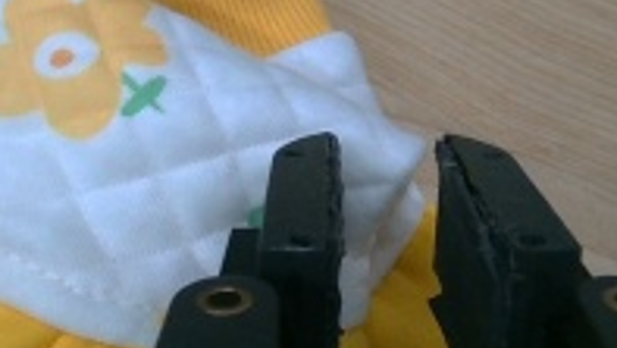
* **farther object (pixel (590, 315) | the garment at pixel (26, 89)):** the garment at pixel (26, 89)
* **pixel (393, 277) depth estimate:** 12.0 cm
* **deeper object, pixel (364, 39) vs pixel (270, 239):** pixel (364, 39)
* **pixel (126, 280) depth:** 9.4 cm
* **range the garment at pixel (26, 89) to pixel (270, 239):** 5.0 cm
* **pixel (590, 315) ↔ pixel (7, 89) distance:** 8.6 cm
